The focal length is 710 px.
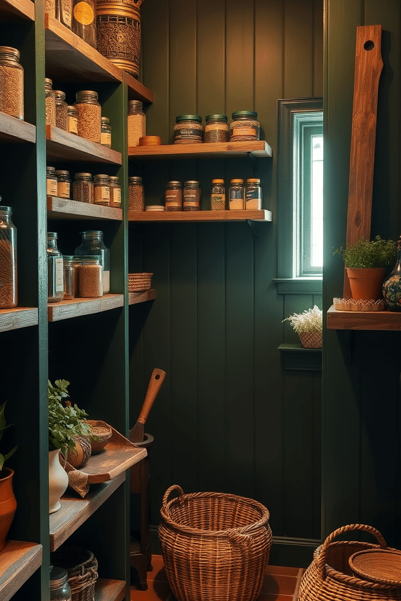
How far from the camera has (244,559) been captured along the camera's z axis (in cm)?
266

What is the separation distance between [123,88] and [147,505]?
67.3 inches

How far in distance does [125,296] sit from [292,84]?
1.23 meters

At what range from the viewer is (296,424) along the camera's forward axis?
126 inches

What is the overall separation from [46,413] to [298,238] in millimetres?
1710

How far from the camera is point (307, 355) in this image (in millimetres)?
3150

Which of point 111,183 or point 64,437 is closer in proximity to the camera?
point 64,437

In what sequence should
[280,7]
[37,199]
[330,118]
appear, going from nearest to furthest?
[37,199]
[330,118]
[280,7]

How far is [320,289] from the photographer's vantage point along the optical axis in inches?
123

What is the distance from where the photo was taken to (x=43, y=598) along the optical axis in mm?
1876

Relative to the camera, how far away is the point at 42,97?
6.14 feet

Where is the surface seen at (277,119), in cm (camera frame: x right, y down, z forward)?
(34, -80, 316)

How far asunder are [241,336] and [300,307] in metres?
0.30

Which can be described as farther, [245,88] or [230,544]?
[245,88]

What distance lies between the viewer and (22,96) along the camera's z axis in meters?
1.81

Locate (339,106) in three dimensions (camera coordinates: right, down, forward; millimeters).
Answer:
(499, -698, 2585)

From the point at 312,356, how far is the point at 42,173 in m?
1.68

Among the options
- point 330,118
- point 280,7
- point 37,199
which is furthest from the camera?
point 280,7

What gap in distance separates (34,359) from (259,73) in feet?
6.20

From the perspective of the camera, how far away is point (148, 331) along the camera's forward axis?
3.35 metres

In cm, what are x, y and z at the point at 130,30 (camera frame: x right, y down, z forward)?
(-28, -109, 288)

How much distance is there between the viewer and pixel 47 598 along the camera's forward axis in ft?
6.25

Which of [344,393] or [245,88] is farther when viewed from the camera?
[245,88]
